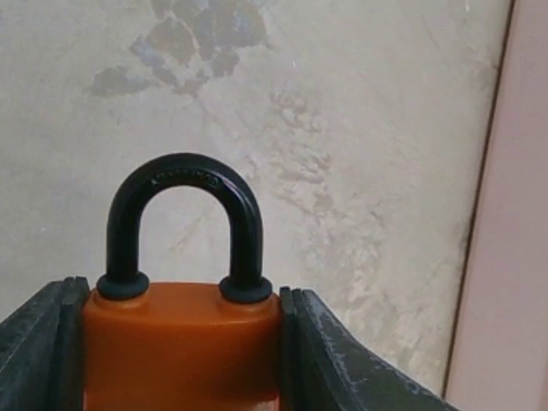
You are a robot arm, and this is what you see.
- When you look at this photo, can you tell me which of the two, the spot at pixel (190, 142) or the orange padlock at pixel (181, 356), is positioned farther away from the camera that took it? Reply in plain English.
- It would be the spot at pixel (190, 142).
- What's the camera's distance to the spot at pixel (368, 312)? Reply in plain English.
- Depth: 50.4 centimeters.
- So how far away from us is the spot at pixel (340, 59) in this picture? Reply in plain English.
- Roughly 42.5 centimeters.
- I'd like the distance from the camera to the spot at pixel (482, 390). Reply in plain English.
- Depth: 58.3 centimeters.
- Estimate depth: the spot at pixel (465, 354). Reply in plain English.
- Around 59.9 centimeters.
- Measure how far the orange padlock at pixel (181, 356) and the spot at pixel (496, 96) are from each other. Reply in plain English.
- Just about 52.0 centimeters.
- distance camera the spot at pixel (537, 5)
Reply in plain English.
- 55.8 centimeters from the camera.
- What's the camera depth reading for the spot at pixel (496, 96)? Reply in plain English.
- 59.1 centimeters from the camera.
